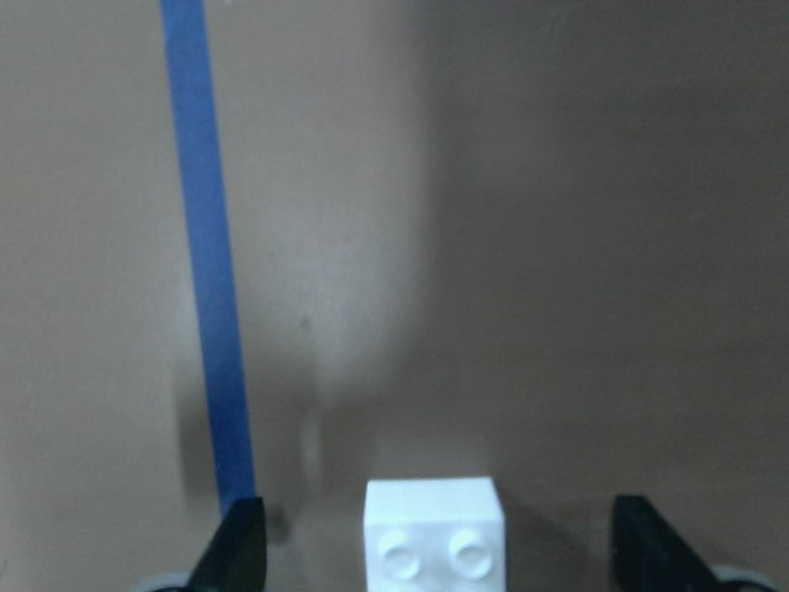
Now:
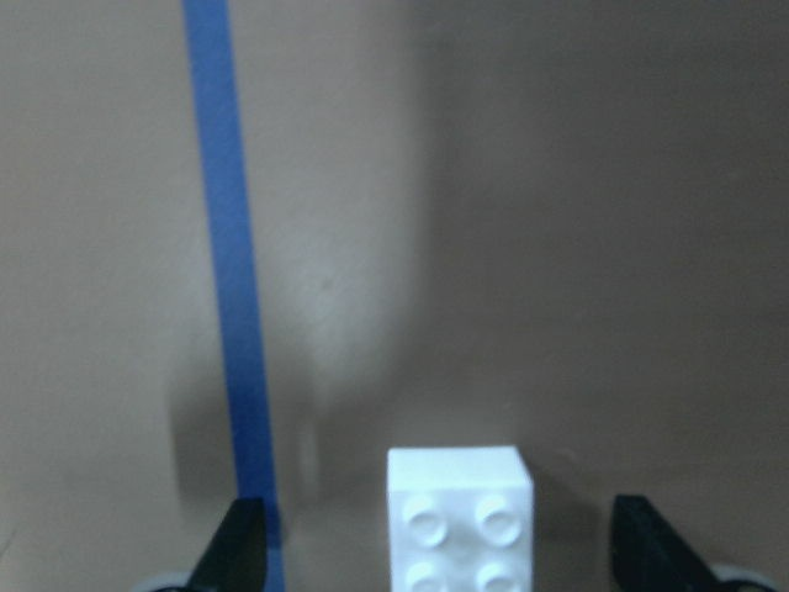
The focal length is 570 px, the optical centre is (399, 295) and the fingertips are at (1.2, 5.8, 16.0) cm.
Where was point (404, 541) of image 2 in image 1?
[379, 572]
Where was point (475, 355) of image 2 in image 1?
[450, 390]
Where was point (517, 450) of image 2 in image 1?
[491, 482]
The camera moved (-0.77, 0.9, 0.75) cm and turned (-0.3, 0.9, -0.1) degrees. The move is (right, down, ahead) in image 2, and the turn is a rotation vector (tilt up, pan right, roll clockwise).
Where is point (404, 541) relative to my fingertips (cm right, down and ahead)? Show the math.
Same point in image 1: (379, 572)
Lens distortion: small
Corrected for the turn = (379, 572) rotated by (0.3, -0.9, 0.1) degrees = (370, 568)
Parallax in x = 370 - 404 = -34 px
Pixels from centre = 370 - 399 = -29 px
Depth = (focal length * move right - pixels from centre * move ahead) / parallax = (570 * (-0.77) - (-29) * 0.75) / (-34) = (-438.9 - (-21.75)) / (-34) = -417.15 / (-34) = 12.3 cm
Right of the camera = (x - centre x) * depth / focal length = (404 - 399) * 12.3 / 570 = 0.1 cm
Down from the camera = (y - centre y) * depth / focal length = (541 - 295) * 12.3 / 570 = 5.3 cm
From the fingertips = (right, down, depth) - fingertips = (0.1, 5.3, 12.3) - (1.2, 5.8, 16.0) = (-1.1, -0.5, -3.7) cm
Would closing now pinch that exact spot? maybe
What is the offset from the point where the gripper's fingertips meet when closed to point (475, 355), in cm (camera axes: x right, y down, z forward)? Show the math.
Same point in image 1: (450, 390)
Lens distortion: small
Corrected for the turn = (450, 390) rotated by (0.3, -0.9, 0.1) degrees = (441, 387)
Parallax in x = 441 - 475 = -34 px
Pixels from centre = 441 - 399 = 42 px
Depth = (focal length * move right - pixels from centre * move ahead) / parallax = (570 * (-0.77) - 42 * 0.75) / (-34) = (-438.9 - 31.5) / (-34) = -470.4 / (-34) = 13.8 cm
Right of the camera = (x - centre x) * depth / focal length = (475 - 399) * 13.8 / 570 = 1.8 cm
Down from the camera = (y - centre y) * depth / focal length = (355 - 295) * 13.8 / 570 = 1.5 cm
From the fingertips = (right, down, depth) - fingertips = (1.8, 1.5, 13.8) - (1.2, 5.8, 16.0) = (0.6, -4.3, -2.2) cm
Would closing now pinch that exact spot? no
